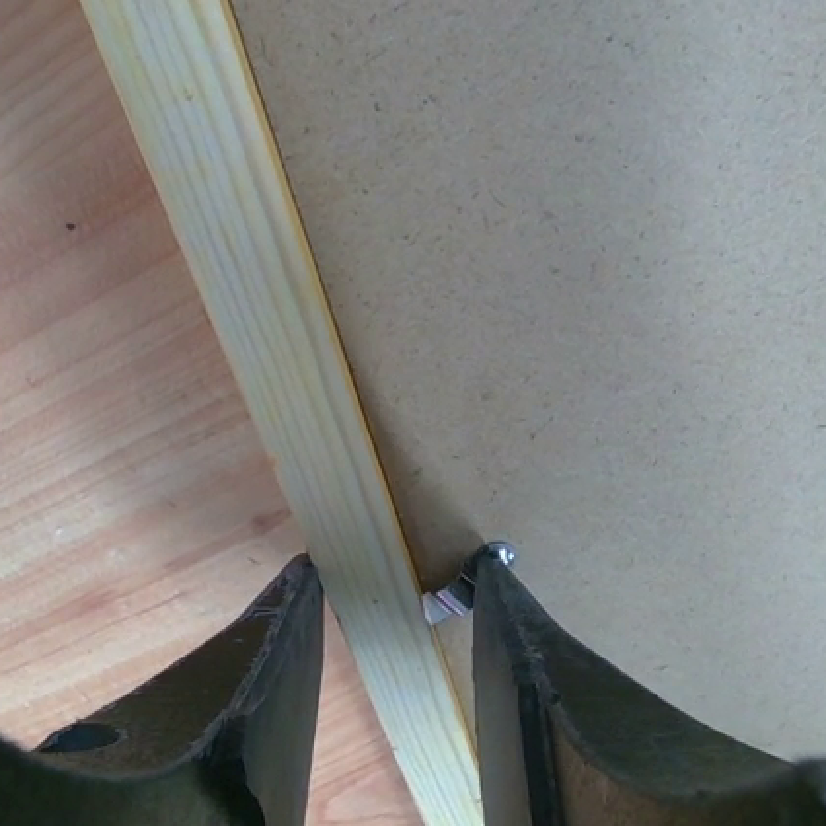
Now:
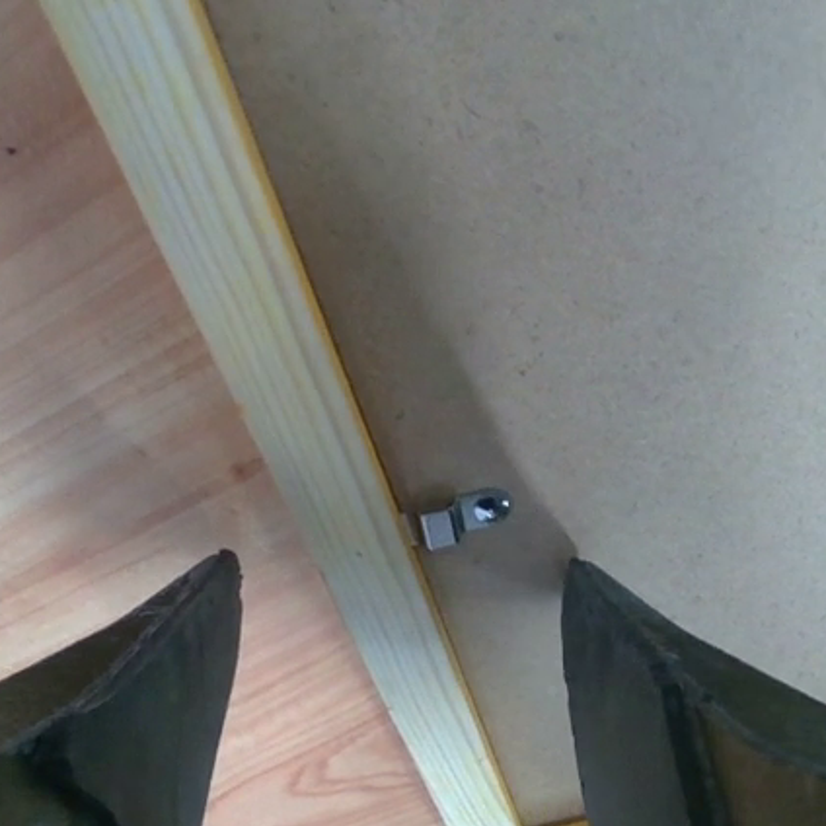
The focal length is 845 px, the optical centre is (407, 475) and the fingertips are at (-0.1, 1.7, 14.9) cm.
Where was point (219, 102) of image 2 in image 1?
[270, 185]
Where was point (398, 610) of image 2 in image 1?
[407, 654]
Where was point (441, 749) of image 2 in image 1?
[441, 789]
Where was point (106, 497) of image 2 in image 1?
[134, 544]
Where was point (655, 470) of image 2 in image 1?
[652, 527]
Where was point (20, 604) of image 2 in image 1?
[42, 644]
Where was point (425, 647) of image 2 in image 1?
[431, 689]
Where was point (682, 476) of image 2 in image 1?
[677, 534]
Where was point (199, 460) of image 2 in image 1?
[224, 511]
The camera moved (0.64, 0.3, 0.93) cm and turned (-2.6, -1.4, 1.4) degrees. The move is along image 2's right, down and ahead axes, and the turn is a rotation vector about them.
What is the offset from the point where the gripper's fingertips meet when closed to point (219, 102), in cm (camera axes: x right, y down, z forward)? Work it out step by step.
Match in image 1: (270, 185)
Lens distortion: small
Without the rotation = (270, 185) rotated by (2.6, 1.4, -1.4) degrees = (281, 146)
Disparity in x = 281 - 219 = 62 px
Pixels from centre = 281 - 407 = -126 px
Depth = (focal length · move right - pixels from centre · move ahead) / disparity = (845 · 0.64 - (-126) · 0.93) / 62 = (540.8 - (-117.18)) / 62 = 657.98 / 62 = 10.6 cm
Right of the camera = (x - centre x) · depth / focal length = (219 - 407) · 10.6 / 845 = -2.4 cm
Down from the camera = (y - centre y) · depth / focal length = (102 - 475) · 10.6 / 845 = -4.7 cm
From the fingertips = (right, down, depth) - fingertips = (-2.4, -4.7, 10.6) - (-0.1, 1.7, 14.9) = (-2.3, -6.4, -4.3) cm
Between the fingers? no
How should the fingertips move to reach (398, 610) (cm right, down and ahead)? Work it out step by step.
Match in image 1: (407, 654)
Lens distortion: small
Without the rotation = (407, 654) rotated by (2.6, 1.4, -1.4) degrees = (431, 614)
Disparity in x = 431 - 398 = 33 px
Pixels from centre = 431 - 407 = 24 px
Depth = (focal length · move right - pixels from centre · move ahead) / disparity = (845 · 0.64 - 24 · 0.93) / 33 = (540.8 - 22.32) / 33 = 518.48 / 33 = 15.7 cm
Right of the camera = (x - centre x) · depth / focal length = (398 - 407) · 15.7 / 845 = -0.2 cm
Down from the camera = (y - centre y) · depth / focal length = (610 - 475) · 15.7 / 845 = 2.5 cm
From the fingertips = (right, down, depth) - fingertips = (-0.2, 2.5, 15.7) - (-0.1, 1.7, 14.9) = (-0.1, 0.8, 0.8) cm
Between the fingers? maybe
